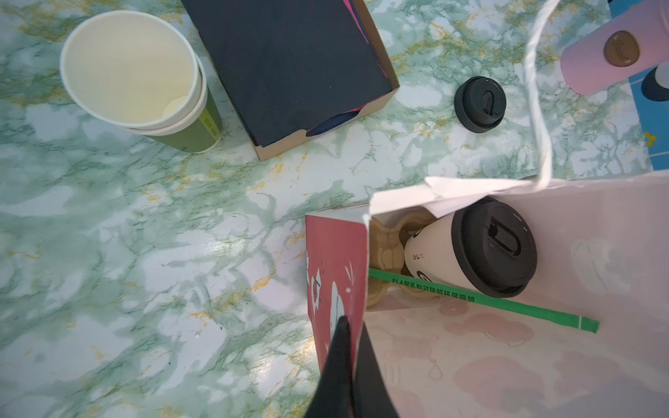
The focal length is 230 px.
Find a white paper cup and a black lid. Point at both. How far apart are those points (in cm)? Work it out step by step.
White paper cup: pixel (133, 80), depth ~ 21.3 cm
Black lid: pixel (493, 241), depth ~ 19.7 cm
Difference across the image ~ 34.5 cm
Depth difference = 21.3 - 19.7 = 1.6 cm
Straight-line distance = sqrt(difference across the image**2 + depth difference**2) = sqrt(34.5**2 + 1.6**2) = 34.5 cm
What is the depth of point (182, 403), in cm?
27.0
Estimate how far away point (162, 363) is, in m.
0.27
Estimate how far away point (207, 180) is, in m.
0.30
